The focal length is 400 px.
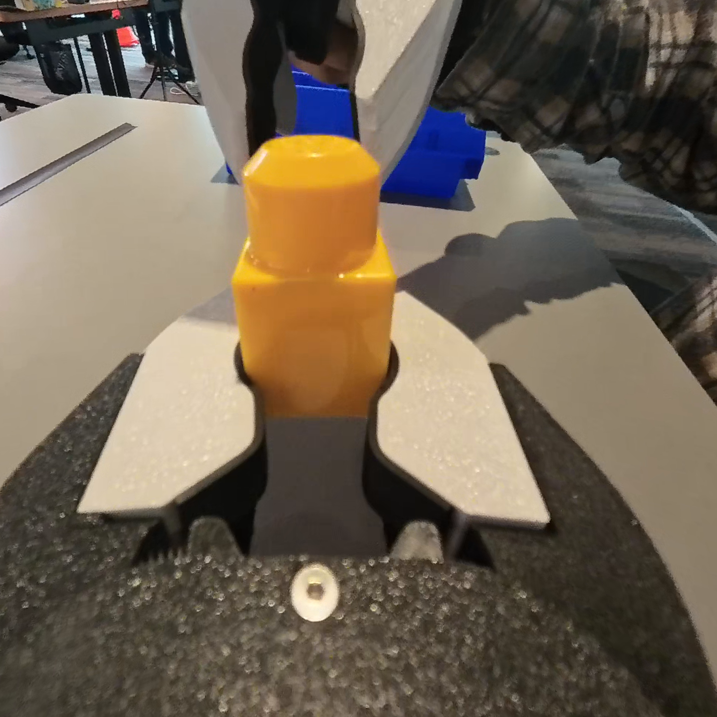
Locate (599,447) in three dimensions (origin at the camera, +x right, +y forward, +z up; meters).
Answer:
(0.131, 0.245, -0.046)

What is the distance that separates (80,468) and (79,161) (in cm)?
52.5

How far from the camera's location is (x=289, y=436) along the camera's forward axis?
22.0 cm

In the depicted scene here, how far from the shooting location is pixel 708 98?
0.270m

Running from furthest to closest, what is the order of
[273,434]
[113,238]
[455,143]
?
1. [455,143]
2. [113,238]
3. [273,434]

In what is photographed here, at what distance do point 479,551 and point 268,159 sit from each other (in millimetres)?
72

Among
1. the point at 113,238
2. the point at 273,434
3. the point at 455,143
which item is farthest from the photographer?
the point at 455,143

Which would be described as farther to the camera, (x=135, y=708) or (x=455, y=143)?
(x=455, y=143)

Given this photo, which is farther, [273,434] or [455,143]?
[455,143]

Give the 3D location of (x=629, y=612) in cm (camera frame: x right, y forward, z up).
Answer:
(3.4, 6.0, -3.2)

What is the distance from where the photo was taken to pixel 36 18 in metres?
1.563

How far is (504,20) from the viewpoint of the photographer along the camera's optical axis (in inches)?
7.48

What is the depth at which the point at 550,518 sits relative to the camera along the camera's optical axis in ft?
0.225

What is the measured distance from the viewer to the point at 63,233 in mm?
322

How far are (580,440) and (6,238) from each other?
451mm

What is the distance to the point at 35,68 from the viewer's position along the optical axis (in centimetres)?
334.8

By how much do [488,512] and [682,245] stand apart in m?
2.676

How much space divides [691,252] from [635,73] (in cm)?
237.2

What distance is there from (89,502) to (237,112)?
94 mm

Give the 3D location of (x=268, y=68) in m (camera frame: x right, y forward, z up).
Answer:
(-0.026, 0.105, 0.083)

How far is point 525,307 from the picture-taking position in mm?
328

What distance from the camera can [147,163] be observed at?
442mm

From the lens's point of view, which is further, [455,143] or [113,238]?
[455,143]
